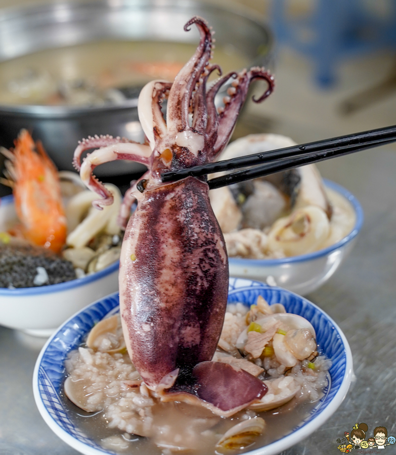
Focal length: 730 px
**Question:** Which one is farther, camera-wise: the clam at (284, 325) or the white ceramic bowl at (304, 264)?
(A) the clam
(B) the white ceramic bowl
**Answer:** B

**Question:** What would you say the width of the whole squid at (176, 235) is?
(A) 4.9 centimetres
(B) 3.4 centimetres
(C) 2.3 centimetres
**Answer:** A

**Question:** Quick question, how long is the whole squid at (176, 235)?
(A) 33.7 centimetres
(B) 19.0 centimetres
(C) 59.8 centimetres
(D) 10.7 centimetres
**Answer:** B

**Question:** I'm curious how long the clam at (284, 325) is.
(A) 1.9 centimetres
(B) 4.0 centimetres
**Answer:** B

